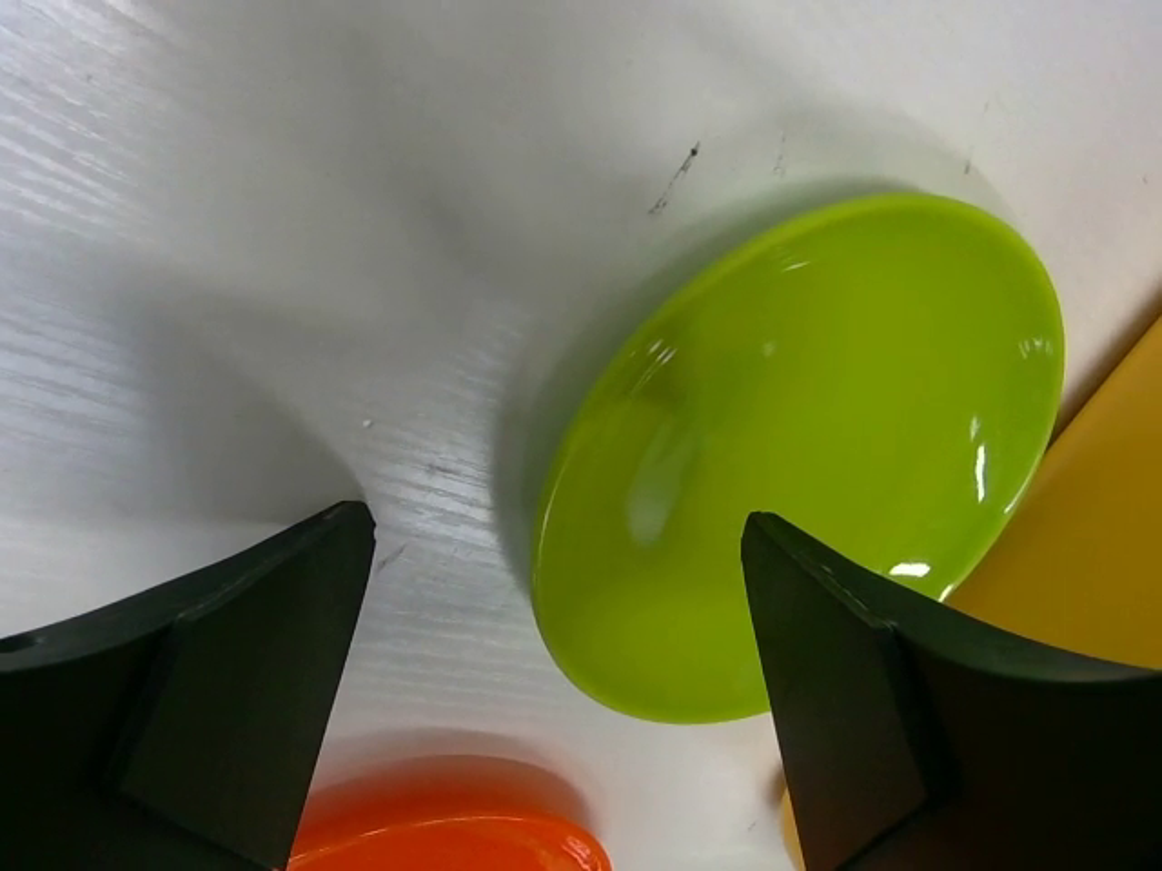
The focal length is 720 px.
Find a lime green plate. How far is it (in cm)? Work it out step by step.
Position in the image: (854, 380)
Opposite edges: (537, 614), (1052, 290)
Apparent size = sqrt((1052 - 537)**2 + (614 - 290)**2) = 608 px
Real size ~ 14.6 cm
Distance = focal length * real size / apparent size = 720 * 14.6 / 608 = 17.3 cm
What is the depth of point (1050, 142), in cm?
16.7
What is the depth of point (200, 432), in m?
0.129
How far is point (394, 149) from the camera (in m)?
0.117
